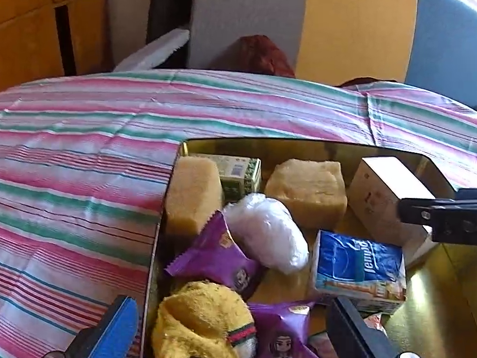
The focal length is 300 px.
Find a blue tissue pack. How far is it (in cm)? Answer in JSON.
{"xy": [359, 271], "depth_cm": 19.9}
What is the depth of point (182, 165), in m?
0.235
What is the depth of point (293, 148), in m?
0.289
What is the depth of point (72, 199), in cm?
28.9
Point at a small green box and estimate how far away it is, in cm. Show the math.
Position in the image: (240, 174)
Edge pixels: (225, 201), (226, 155)
Apparent size = √((226 − 225)² + (201 − 155)²) = 46 px
Actual size ≈ 4.2 cm
Distance = focal length × actual size / apparent size = 300 × 4.2 / 46 = 27.4 cm
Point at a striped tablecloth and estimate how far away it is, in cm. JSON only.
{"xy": [34, 188], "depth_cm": 29.9}
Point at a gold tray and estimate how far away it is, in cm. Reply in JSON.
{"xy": [461, 315], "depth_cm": 20.4}
